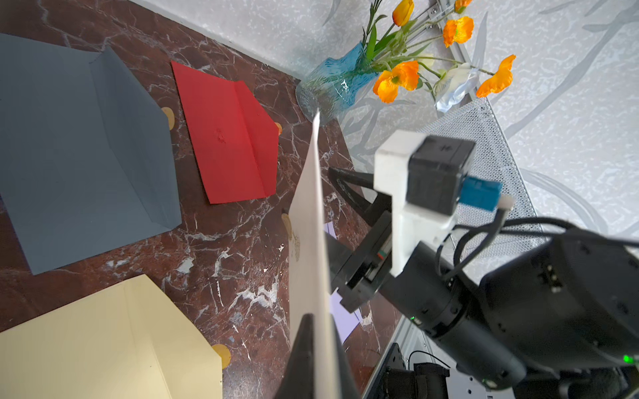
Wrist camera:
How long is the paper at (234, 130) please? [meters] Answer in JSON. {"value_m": 0.220}
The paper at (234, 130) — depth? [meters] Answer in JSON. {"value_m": 0.400}
